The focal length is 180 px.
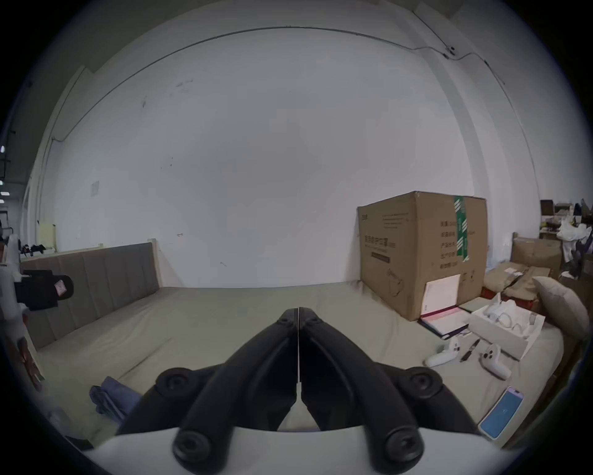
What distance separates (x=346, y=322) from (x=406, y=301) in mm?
262

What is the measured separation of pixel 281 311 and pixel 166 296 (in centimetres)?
78.8

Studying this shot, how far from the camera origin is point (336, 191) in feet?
3.654

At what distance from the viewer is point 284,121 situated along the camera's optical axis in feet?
3.524

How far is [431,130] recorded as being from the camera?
107.7cm

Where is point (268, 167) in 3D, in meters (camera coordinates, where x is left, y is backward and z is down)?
(0.184, -1.091, -0.463)

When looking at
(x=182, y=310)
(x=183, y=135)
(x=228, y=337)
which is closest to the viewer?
(x=228, y=337)

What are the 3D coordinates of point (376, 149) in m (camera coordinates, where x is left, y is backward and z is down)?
(-0.591, -1.096, -0.643)

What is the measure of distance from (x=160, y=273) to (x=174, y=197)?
0.603 m

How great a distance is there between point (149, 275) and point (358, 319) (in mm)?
1351

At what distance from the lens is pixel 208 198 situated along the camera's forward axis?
1086mm

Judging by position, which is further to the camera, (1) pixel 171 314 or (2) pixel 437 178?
(2) pixel 437 178

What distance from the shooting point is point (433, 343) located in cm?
37.5

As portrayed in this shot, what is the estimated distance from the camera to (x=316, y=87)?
105.9 centimetres

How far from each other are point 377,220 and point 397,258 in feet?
0.816

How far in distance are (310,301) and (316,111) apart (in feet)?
4.194

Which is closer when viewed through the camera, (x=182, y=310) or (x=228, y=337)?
(x=228, y=337)

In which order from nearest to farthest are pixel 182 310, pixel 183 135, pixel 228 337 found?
pixel 228 337
pixel 182 310
pixel 183 135

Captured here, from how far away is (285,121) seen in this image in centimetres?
107.4

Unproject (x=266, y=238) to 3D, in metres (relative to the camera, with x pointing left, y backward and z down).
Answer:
(0.195, -1.116, 0.006)

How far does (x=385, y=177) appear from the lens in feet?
3.631

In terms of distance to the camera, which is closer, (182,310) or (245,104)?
(182,310)

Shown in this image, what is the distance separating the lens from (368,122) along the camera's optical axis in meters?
1.081
